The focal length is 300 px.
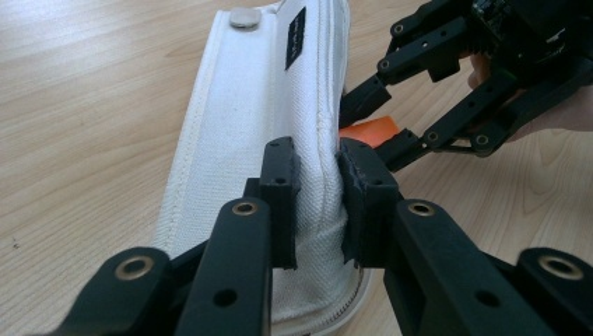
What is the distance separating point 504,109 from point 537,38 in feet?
0.110

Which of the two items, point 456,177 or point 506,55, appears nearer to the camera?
point 506,55

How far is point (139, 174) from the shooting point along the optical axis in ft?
0.601

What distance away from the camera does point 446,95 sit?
0.983 ft

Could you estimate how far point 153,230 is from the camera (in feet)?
0.549

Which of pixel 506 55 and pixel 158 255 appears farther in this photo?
pixel 506 55

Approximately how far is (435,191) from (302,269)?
165mm

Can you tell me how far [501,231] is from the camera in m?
0.222

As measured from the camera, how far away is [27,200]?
161 millimetres

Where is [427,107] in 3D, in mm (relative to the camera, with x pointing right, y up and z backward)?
(122, 57, -283)

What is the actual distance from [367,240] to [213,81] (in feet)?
0.591

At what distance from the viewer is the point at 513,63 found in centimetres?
14.3

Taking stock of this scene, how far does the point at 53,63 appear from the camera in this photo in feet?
0.700

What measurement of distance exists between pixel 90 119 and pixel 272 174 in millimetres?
171

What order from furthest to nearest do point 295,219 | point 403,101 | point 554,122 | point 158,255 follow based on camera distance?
point 403,101
point 554,122
point 295,219
point 158,255

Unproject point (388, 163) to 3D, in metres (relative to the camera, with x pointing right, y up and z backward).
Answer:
(0.052, 0.003, -0.173)

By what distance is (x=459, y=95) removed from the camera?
305 millimetres
